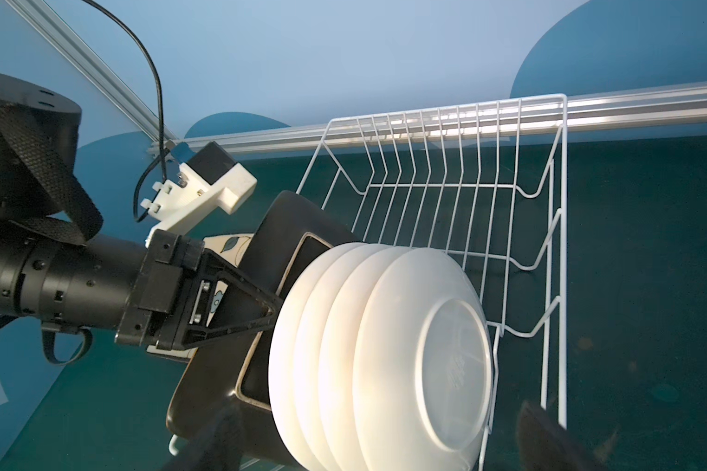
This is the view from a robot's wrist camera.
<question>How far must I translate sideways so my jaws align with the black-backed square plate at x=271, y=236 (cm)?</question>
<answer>9 cm left.</answer>
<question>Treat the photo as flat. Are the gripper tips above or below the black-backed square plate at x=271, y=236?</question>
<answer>Below.</answer>
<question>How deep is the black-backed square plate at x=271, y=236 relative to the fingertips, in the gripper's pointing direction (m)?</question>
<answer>About 0.18 m.</answer>
